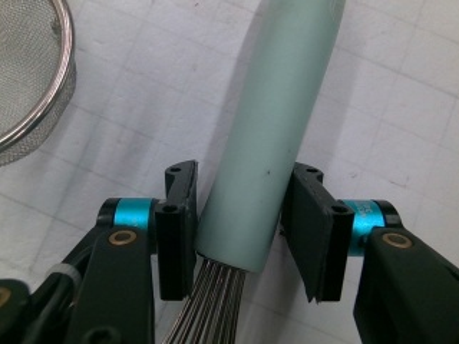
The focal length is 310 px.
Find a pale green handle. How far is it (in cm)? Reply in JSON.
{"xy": [299, 32], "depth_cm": 9.4}
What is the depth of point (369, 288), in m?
0.067
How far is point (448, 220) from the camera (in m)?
0.113
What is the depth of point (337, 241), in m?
0.069
